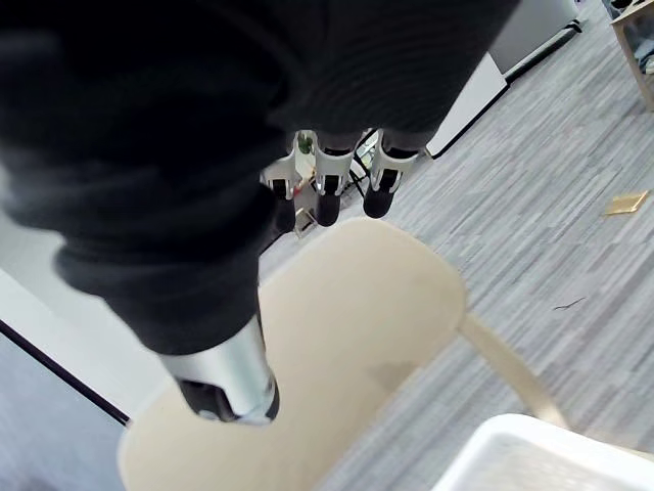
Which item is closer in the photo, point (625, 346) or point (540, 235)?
point (625, 346)

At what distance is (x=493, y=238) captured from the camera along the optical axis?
1437 millimetres

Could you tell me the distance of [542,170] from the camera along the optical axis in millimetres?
1539

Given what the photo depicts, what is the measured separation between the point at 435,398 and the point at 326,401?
85.4 cm

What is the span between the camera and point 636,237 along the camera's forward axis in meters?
0.893

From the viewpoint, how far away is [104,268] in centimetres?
5.1

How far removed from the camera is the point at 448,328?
0.351 m

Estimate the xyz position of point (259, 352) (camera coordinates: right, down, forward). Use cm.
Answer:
(-1.5, 2.4, 7.9)

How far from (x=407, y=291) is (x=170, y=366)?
0.318m

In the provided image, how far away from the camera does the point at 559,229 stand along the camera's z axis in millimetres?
1155

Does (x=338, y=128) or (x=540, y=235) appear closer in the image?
(x=338, y=128)

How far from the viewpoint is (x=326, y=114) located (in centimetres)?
6.7

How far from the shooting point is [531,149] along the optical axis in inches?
69.51

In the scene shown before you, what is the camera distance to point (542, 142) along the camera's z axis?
1.741 meters

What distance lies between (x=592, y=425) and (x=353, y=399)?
668mm

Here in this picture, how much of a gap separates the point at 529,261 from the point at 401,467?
85.0 centimetres

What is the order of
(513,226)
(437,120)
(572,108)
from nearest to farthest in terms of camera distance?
(437,120) → (513,226) → (572,108)

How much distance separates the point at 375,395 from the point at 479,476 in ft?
0.373

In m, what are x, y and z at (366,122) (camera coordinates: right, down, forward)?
(0.012, -0.033, 0.076)

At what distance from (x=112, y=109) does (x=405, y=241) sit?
0.352 m

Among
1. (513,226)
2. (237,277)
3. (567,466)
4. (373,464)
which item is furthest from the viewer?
(513,226)

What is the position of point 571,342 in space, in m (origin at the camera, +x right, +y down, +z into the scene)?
(0.679, 0.223, 0.820)

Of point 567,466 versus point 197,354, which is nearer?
point 197,354
